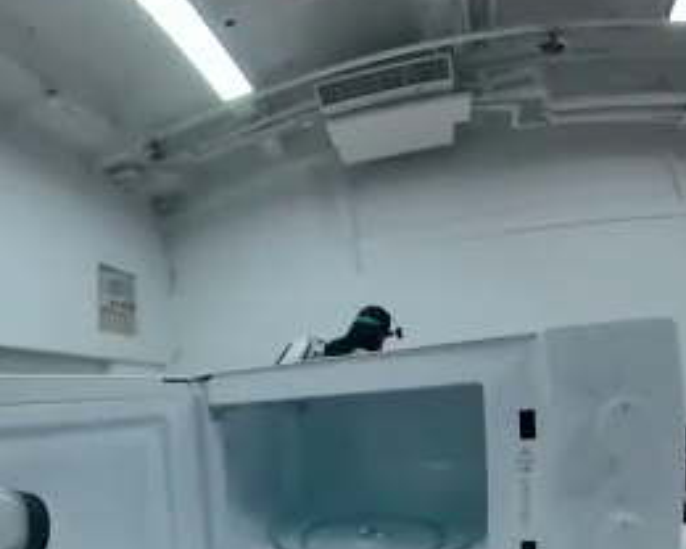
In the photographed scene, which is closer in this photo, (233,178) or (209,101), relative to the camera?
(209,101)

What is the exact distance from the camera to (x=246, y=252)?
11.123 ft

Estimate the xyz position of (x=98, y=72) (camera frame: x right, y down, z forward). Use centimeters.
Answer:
(-152.9, -145.6, 236.9)

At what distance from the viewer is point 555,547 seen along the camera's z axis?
230mm

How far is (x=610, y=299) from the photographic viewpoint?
9.022 feet

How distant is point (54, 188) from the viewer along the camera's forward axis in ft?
7.854

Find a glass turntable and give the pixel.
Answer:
(370, 542)

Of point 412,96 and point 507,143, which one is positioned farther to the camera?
point 507,143

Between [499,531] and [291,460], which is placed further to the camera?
[291,460]

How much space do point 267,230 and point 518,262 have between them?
196.1 centimetres

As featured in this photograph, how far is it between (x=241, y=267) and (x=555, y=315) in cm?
244.9

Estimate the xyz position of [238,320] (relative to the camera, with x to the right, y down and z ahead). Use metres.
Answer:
(-0.858, 0.366, 3.244)

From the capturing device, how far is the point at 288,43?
2.753 metres

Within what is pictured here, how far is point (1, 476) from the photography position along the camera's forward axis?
19.6cm

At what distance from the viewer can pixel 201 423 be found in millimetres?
384

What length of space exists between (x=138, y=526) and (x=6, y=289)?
2.391 m

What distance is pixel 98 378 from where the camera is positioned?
29.2 cm

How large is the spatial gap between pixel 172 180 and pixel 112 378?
345.8cm
